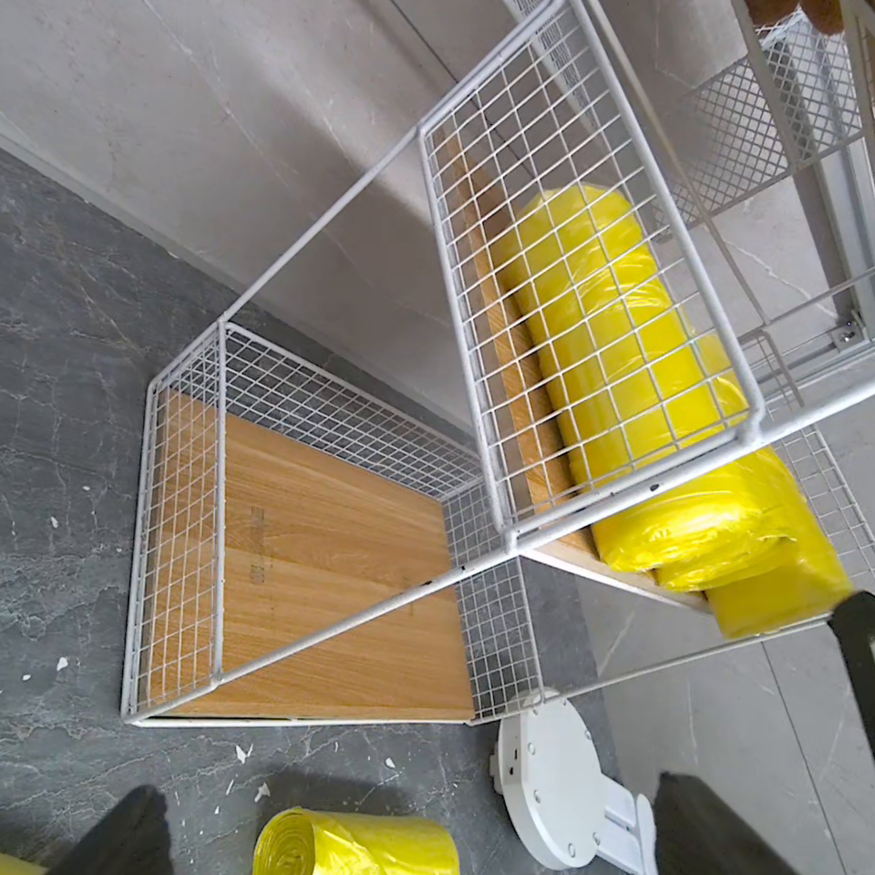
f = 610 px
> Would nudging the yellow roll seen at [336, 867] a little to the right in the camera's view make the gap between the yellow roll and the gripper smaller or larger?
smaller
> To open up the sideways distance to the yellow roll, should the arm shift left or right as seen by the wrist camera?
right
